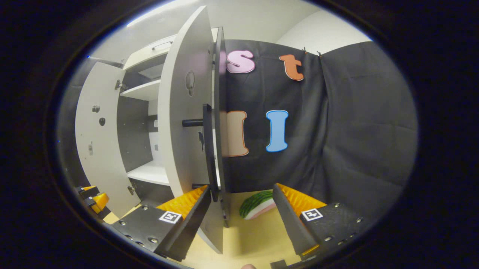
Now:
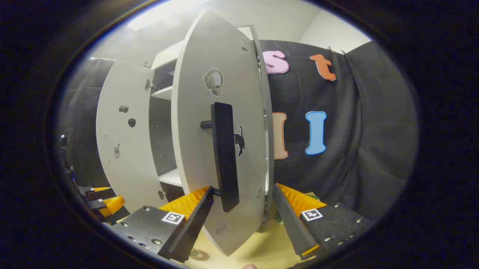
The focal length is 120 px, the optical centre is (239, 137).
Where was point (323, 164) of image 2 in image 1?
[285, 162]
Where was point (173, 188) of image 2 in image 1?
[142, 184]
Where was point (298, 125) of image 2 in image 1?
[256, 123]
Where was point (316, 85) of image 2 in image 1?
[280, 85]
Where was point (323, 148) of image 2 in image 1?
[285, 145]
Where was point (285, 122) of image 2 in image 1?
[245, 120]
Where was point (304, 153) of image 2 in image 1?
[265, 150]
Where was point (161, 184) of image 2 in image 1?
[129, 179]
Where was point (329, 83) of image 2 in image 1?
[294, 82]
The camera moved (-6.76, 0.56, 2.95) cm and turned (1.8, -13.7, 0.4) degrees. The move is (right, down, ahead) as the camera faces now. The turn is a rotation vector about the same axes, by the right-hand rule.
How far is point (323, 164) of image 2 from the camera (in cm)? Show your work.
In image 1: (285, 162)
Lens distortion: too large to triangulate
Depth by eye ≈ 62.0 cm
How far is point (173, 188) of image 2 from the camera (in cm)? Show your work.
In image 1: (142, 184)
Lens distortion: too large to triangulate
Depth by eye ≈ 52.0 cm
